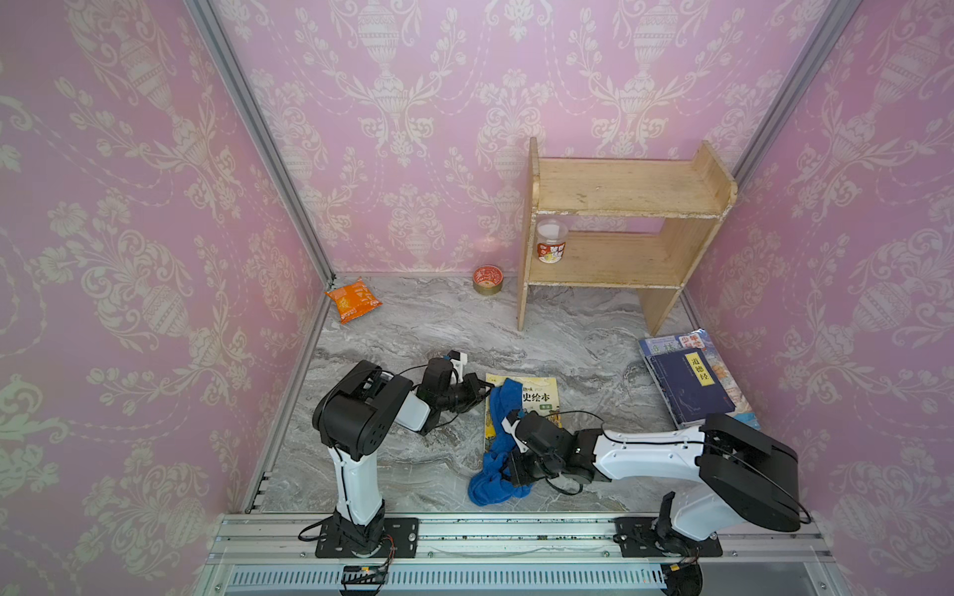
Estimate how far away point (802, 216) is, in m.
0.81
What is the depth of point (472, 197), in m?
1.05
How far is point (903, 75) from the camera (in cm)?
61.6
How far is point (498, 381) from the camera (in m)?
0.96
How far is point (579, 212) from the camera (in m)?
0.76
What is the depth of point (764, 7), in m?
0.72
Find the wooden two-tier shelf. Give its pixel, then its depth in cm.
(702, 189), 81.0 cm
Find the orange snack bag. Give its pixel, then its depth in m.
(353, 300), 1.115 m
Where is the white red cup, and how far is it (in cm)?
(551, 233), 94.9 cm
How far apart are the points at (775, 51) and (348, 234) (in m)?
1.14
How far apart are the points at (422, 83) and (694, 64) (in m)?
0.59
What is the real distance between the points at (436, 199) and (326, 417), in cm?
72.1
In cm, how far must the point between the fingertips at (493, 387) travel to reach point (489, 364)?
7.4
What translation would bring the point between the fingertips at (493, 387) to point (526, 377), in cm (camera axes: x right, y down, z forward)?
8.9, -1.9, 2.7
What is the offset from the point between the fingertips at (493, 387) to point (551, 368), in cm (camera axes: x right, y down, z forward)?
16.0, -4.1, 5.0
